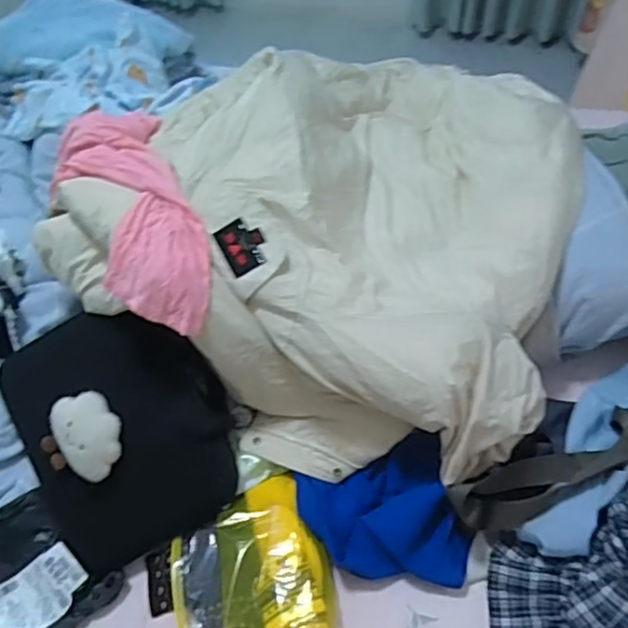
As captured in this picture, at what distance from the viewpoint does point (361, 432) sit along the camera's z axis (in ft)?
2.565

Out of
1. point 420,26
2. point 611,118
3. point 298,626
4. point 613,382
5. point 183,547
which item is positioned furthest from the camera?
point 420,26

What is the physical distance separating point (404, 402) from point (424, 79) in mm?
593

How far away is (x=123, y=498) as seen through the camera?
0.774 metres

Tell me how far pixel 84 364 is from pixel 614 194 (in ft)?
2.684

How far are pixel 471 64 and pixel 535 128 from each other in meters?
1.910

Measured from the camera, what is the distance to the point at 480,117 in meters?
0.950

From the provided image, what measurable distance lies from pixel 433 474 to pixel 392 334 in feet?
0.675

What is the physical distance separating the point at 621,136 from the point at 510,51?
1.664 meters

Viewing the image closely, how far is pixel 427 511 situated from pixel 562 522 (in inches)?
6.28

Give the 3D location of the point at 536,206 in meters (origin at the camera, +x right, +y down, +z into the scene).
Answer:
(0.300, -0.145, 0.827)

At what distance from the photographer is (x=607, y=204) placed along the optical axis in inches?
35.78

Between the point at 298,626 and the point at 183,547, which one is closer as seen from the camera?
the point at 298,626

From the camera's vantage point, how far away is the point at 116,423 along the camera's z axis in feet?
2.473

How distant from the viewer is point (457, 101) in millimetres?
979

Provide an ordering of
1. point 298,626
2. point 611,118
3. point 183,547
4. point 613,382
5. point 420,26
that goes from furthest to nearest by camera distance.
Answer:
point 420,26
point 611,118
point 613,382
point 183,547
point 298,626

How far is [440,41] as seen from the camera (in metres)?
2.598

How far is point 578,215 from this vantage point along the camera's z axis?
2.768 feet

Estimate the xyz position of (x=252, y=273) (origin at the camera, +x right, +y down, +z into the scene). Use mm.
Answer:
(-73, -49, 736)

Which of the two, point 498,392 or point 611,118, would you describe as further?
point 611,118

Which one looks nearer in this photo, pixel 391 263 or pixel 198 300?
pixel 198 300

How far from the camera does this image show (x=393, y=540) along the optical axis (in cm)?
75.5

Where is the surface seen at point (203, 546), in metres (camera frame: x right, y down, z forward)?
(-0.137, 0.288, 0.757)
